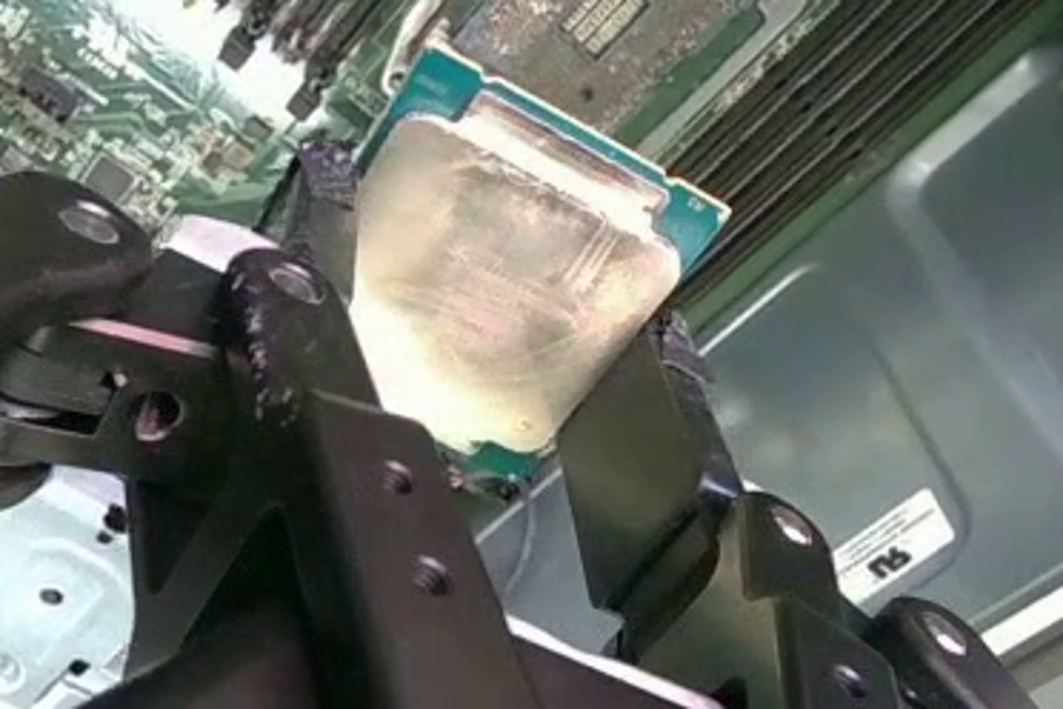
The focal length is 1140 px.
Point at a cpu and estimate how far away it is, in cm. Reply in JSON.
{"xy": [512, 255], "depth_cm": 14.3}
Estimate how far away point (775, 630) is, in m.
0.098
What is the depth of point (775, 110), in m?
0.299
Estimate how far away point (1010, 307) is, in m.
0.254
